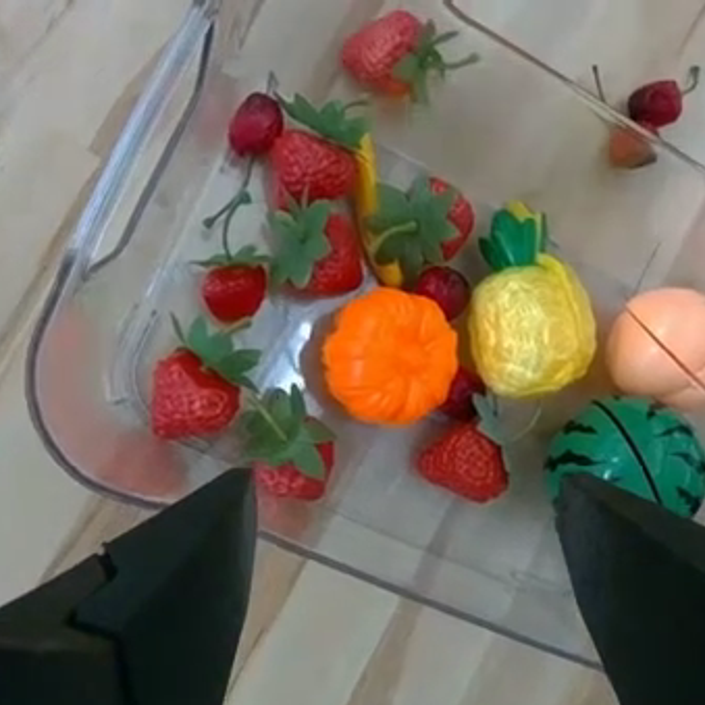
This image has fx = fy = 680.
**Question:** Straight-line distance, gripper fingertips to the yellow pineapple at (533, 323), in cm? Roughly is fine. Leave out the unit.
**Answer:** 16

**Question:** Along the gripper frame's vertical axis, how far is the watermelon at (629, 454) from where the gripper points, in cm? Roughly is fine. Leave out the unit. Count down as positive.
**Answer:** 5

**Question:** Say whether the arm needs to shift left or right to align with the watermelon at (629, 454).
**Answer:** right

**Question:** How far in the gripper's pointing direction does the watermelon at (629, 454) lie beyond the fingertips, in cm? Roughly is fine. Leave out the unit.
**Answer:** 13

